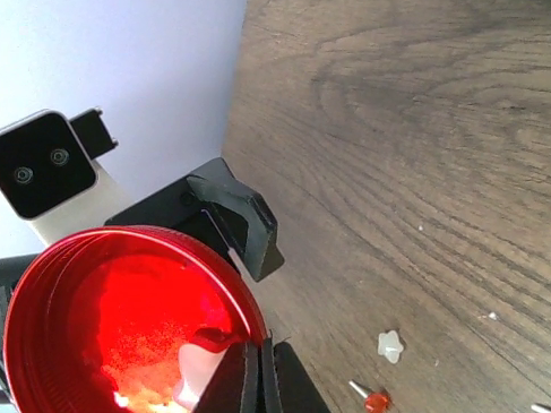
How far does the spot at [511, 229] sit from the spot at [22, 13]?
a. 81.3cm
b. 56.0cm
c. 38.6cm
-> b. 56.0cm
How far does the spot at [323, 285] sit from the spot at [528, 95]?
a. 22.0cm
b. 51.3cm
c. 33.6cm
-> a. 22.0cm
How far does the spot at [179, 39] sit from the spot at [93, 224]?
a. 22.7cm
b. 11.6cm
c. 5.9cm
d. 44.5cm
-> d. 44.5cm
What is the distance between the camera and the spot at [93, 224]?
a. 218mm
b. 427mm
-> a. 218mm
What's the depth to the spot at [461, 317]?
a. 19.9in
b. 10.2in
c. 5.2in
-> b. 10.2in
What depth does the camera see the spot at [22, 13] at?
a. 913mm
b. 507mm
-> b. 507mm
